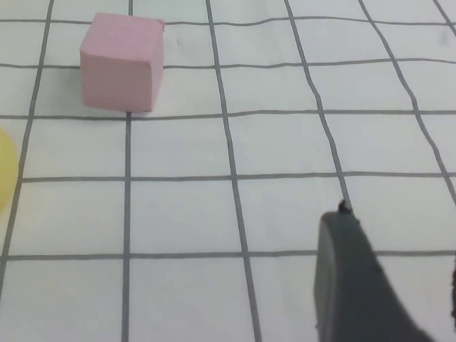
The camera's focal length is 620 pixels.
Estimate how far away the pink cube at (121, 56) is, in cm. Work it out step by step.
Physical size ≈ 4.7 cm
Edges: (116, 110), (126, 16)
Size in the image = sqrt((126 - 116)^2 + (110 - 16)^2) = 95 px
Distance from the camera = focal length * physical size / size in the image = 620 * 4.7 / 95 = 30.7 cm
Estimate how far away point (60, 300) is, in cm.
23.2
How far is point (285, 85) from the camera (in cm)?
32.5
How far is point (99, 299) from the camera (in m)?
0.23
